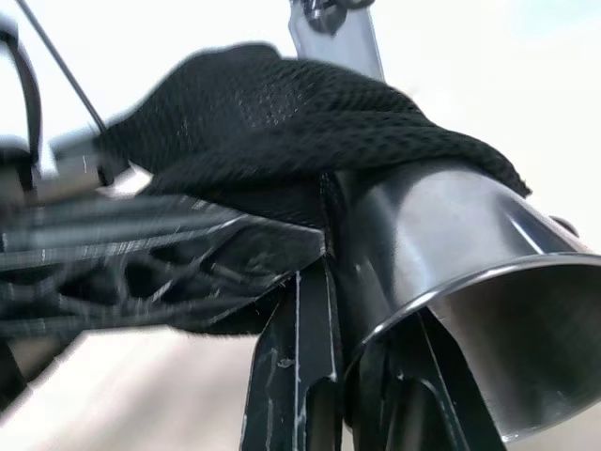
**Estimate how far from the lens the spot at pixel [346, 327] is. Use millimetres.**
around 66 mm

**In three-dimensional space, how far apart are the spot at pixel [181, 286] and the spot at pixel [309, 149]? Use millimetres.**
around 36 mm

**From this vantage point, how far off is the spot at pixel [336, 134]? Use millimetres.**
around 76 mm

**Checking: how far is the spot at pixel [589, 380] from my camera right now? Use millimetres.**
around 71 mm

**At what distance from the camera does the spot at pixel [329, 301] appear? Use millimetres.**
around 65 mm

